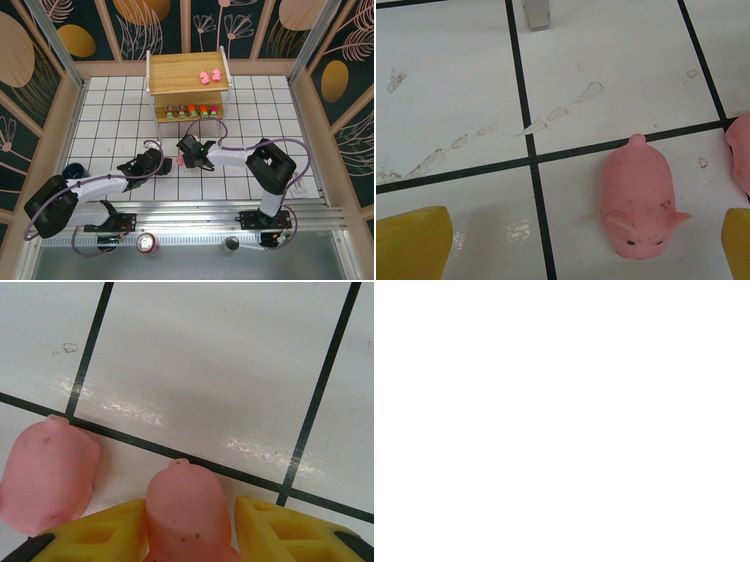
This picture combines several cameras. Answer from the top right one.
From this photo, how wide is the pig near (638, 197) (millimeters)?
About 32 millimeters
